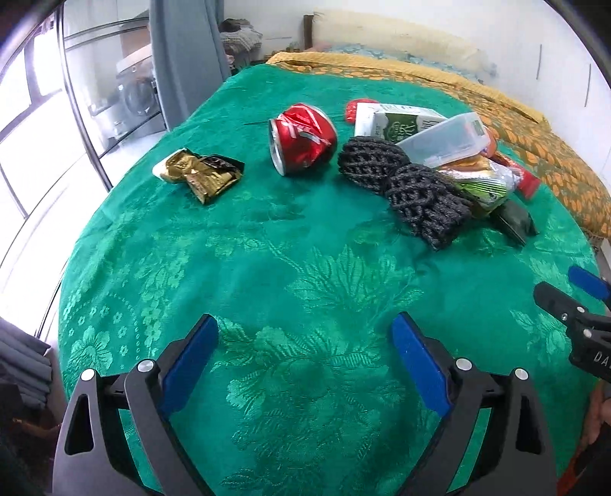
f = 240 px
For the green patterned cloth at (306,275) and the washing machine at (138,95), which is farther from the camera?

The washing machine, I'd say.

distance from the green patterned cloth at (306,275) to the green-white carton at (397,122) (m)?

roughly 0.199 metres

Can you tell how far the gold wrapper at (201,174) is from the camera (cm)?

Close to 18.7 centimetres.

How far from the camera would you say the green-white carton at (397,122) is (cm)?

Approximately 20.9 centimetres.

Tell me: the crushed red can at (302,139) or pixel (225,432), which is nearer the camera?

The nearer one is pixel (225,432).

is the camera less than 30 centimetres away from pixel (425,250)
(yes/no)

yes

